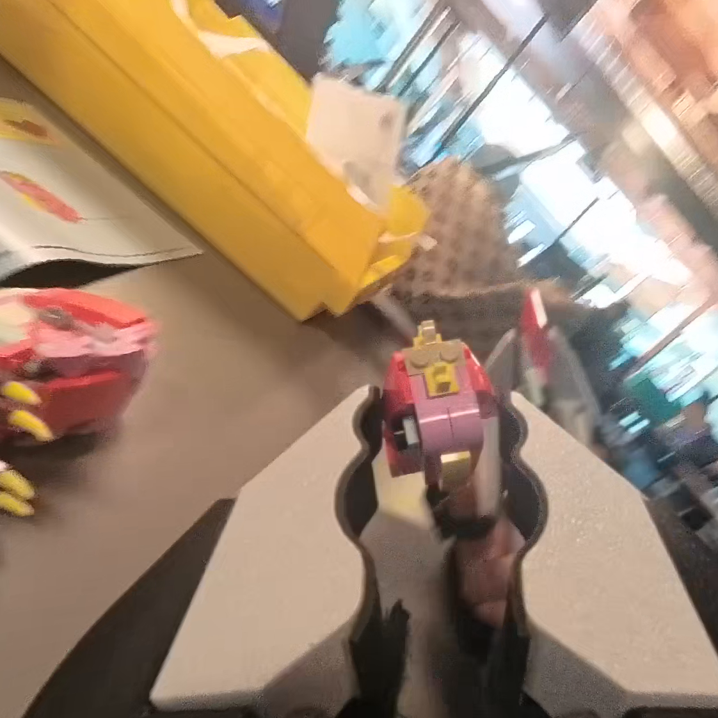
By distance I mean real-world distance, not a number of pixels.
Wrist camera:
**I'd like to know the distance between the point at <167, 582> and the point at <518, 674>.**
202 mm

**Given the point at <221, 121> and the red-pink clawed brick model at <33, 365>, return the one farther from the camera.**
the point at <221, 121>

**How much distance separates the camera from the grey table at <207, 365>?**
285 mm

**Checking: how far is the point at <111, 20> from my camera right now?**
392 mm

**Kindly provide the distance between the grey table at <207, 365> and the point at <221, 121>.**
187 mm

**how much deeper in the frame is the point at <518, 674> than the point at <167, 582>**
132 mm

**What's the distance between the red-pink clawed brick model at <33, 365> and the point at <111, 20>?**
312 mm

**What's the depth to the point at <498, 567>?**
225 mm

